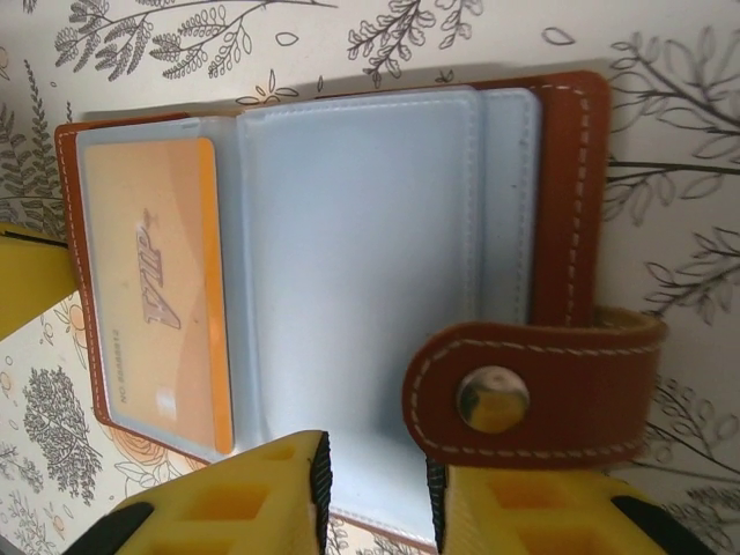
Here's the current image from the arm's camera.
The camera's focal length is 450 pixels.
1. In a list sorted by decreasing x-coordinate, would an object exactly at the image centre come before or after the orange VIP card seen at column 156, row 290?
before
2. To list the orange VIP card seen at column 156, row 290 ahead of the snap strap seen at column 509, row 399 when naming things across the image from one edge to the other, which edge, right or left, do you begin at?
left
3. If this photo were rotated 180 degrees, which side of the snap strap seen at column 509, row 399 would the light-blue card seen at column 360, row 290 be on: right or left?
right
